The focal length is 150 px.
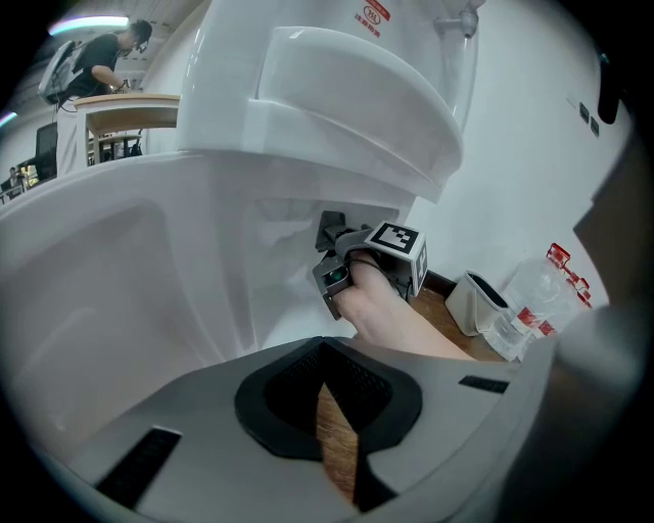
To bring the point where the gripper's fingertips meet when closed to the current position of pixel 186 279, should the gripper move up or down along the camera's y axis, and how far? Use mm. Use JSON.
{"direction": "up", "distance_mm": 40}

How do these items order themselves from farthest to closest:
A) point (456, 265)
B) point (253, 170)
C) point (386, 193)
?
point (456, 265), point (386, 193), point (253, 170)

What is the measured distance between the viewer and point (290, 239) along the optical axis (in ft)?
1.161

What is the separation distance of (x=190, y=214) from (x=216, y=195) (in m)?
0.017

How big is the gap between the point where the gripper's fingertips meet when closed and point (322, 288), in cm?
9.0

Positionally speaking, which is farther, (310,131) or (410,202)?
(410,202)

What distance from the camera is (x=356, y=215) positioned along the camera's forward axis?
30.0 centimetres

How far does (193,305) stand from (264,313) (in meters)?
0.278

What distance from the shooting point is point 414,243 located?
0.174 meters

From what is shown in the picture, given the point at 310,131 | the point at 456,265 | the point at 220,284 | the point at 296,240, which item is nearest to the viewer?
the point at 310,131

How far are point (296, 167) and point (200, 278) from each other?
99 mm

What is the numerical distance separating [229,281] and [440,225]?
77.2 cm

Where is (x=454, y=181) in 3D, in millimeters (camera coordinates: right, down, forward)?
(534, -317, 487)

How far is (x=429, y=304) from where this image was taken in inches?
24.25

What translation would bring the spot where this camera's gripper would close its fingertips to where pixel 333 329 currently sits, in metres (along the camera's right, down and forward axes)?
(0.014, 0.126, 0.255)

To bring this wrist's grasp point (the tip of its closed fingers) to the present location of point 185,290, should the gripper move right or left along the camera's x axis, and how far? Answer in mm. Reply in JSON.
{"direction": "left", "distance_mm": 95}

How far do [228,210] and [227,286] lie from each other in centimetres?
6.4

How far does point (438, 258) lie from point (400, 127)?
0.767 m

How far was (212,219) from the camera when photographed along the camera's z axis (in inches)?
3.01

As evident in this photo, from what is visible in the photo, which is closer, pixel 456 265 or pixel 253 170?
pixel 253 170

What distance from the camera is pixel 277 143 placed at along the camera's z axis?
0.055 meters

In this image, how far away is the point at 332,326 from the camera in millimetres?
368

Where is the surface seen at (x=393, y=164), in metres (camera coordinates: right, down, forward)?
(0.051, -0.069, 0.098)

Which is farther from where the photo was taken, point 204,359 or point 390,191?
point 390,191

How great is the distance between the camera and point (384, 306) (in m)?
0.163

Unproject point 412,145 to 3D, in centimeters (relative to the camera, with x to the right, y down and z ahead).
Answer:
(6.0, -7.7, 8.3)

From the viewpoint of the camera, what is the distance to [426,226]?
2.008ft
